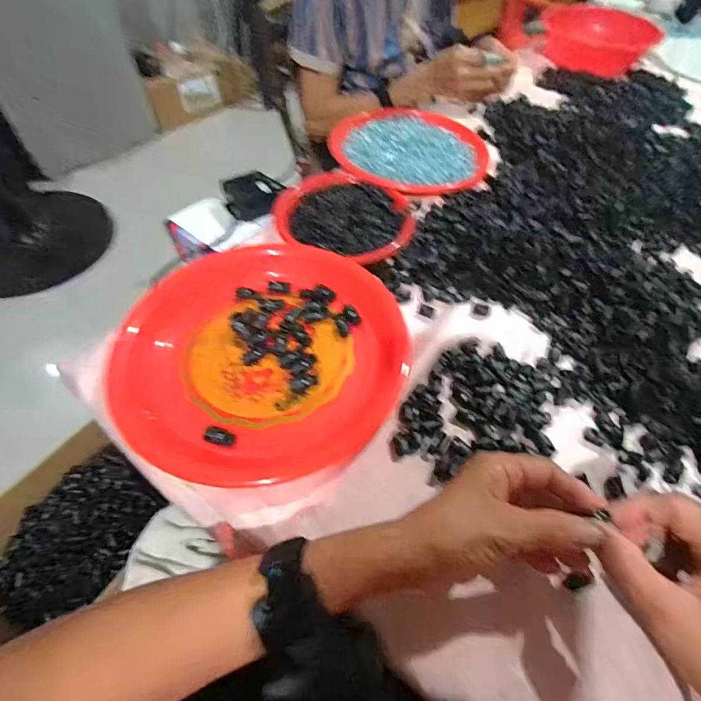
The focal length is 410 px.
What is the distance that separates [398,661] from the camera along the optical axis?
0.892 ft

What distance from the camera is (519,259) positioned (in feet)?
1.441

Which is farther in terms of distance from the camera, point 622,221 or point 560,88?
point 560,88

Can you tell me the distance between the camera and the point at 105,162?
4.645ft

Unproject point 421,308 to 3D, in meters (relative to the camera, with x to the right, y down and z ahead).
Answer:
(0.078, -0.046, 0.436)

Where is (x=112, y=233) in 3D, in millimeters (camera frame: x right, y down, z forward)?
(-673, -336, 1258)

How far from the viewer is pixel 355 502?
33.1 centimetres

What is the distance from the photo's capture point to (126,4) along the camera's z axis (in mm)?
1338

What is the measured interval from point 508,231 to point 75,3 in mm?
1403

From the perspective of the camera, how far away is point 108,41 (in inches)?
49.92

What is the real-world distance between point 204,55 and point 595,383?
1766 mm

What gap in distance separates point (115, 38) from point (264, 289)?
132.0 centimetres

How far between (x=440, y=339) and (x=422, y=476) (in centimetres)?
14.3

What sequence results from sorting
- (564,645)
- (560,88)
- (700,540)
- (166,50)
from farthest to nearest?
(166,50), (560,88), (564,645), (700,540)

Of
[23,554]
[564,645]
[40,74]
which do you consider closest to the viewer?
[564,645]

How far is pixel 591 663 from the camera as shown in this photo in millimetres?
259

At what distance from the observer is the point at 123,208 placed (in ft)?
4.157

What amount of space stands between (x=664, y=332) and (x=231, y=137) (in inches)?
54.12

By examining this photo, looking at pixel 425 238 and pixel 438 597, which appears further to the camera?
pixel 425 238

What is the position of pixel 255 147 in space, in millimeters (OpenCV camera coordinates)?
(-290, -636, 1325)

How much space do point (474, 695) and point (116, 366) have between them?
0.371 metres

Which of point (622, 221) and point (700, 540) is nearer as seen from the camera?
point (700, 540)

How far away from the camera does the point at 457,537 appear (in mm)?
232
